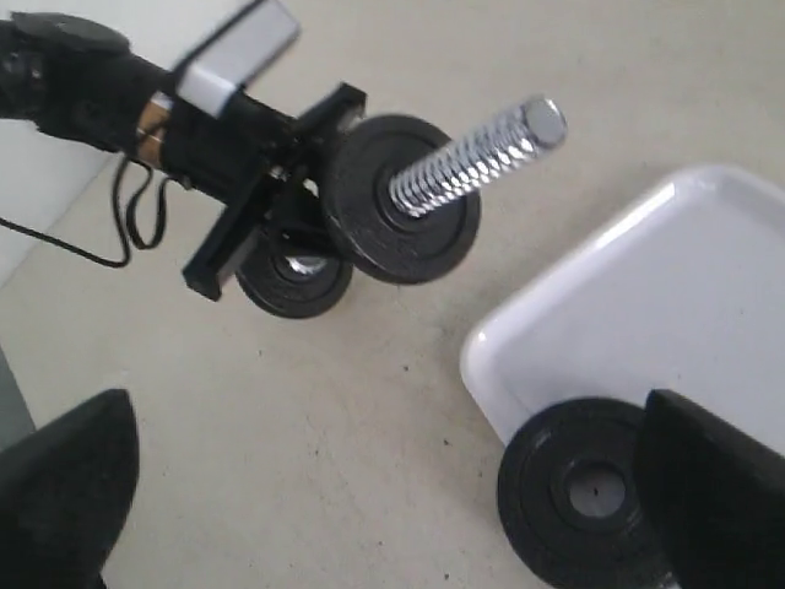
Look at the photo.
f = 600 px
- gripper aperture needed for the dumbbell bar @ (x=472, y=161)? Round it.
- 2 centimeters.
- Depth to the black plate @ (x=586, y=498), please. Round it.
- 29 centimeters.
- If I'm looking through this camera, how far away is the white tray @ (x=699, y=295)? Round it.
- 32 centimeters.
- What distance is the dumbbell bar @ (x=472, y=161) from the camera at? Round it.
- 25 centimeters.
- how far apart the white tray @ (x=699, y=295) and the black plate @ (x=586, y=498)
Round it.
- 12 centimeters.
